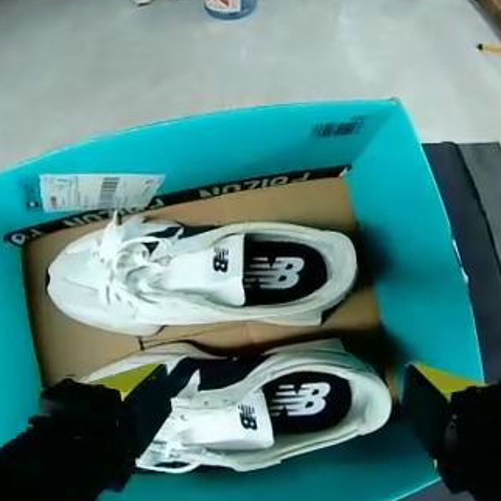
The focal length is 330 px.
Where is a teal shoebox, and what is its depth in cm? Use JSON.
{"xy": [218, 153], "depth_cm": 24.7}
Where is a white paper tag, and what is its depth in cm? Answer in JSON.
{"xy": [63, 192], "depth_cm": 22.3}
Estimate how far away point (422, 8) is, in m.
1.578
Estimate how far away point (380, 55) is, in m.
1.401
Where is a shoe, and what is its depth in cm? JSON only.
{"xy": [134, 277], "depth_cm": 23.0}
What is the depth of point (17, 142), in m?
1.066
